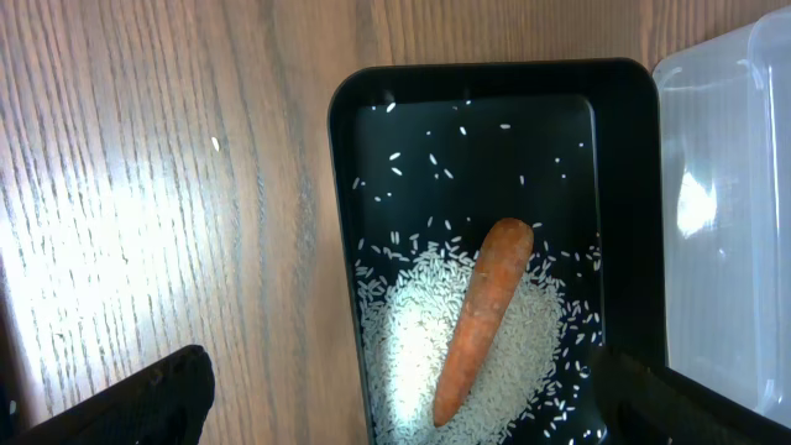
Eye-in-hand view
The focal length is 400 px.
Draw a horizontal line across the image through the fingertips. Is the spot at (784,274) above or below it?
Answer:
Above.
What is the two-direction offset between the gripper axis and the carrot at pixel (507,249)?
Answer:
6.1 centimeters to the right and 3.8 centimeters down.
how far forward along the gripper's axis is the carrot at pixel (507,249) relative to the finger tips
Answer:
About 12.3 centimeters.
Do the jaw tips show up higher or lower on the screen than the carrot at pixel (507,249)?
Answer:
Lower.
